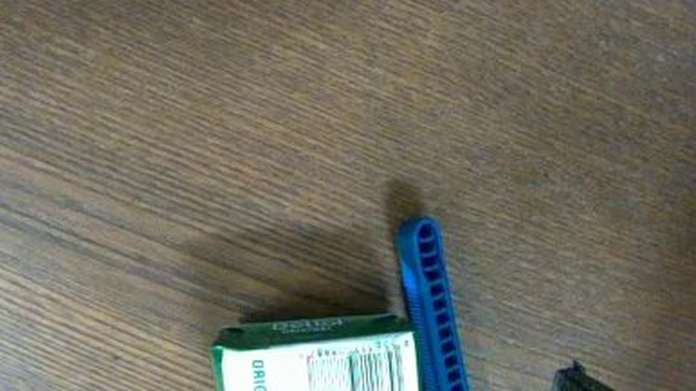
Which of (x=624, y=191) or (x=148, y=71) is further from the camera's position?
(x=624, y=191)

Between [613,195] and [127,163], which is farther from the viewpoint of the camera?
[613,195]

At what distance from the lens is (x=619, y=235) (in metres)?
0.195

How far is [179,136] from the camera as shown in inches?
6.91

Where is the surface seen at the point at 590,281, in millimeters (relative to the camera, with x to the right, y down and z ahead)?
(75, 27, 194)

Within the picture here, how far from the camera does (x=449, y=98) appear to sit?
18.7 cm

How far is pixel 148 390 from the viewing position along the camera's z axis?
17.5cm

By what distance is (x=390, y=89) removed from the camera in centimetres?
18.5

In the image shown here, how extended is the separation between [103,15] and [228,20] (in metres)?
0.038

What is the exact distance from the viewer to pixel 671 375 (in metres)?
0.199

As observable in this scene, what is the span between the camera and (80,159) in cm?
17.1

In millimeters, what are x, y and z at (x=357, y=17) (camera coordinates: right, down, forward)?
(2, -55, 183)

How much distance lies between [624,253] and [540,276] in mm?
28

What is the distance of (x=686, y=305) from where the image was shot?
19.9 cm

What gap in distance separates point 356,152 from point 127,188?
0.072m

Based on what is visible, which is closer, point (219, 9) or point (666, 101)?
point (219, 9)

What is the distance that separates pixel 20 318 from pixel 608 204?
0.187m

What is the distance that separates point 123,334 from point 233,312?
1.37 inches

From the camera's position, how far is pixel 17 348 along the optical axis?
0.553ft

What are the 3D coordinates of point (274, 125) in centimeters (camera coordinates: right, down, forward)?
(-2.3, -2.2, 18.0)

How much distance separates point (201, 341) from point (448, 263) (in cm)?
8.0
